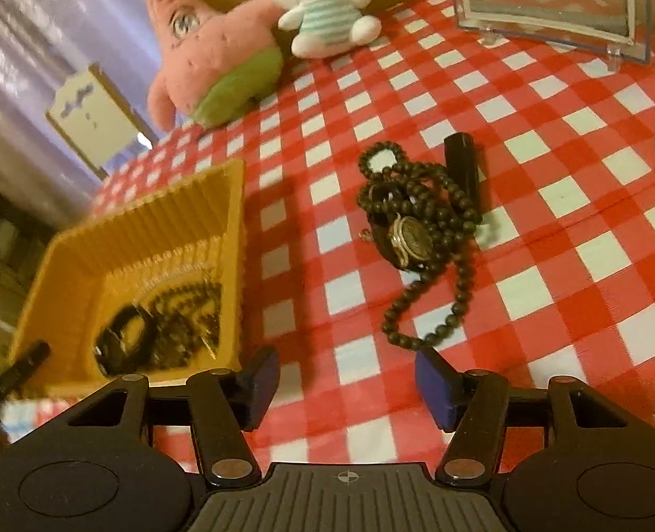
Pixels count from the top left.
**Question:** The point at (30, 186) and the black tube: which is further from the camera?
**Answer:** the point at (30, 186)

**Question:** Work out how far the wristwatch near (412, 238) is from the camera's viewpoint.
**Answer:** 9 in

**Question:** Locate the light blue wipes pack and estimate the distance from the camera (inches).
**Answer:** not found

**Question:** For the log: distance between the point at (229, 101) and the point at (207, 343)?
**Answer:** 13 in

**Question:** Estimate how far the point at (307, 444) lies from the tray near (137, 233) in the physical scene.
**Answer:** 11 in

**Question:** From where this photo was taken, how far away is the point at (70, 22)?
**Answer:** 41 in

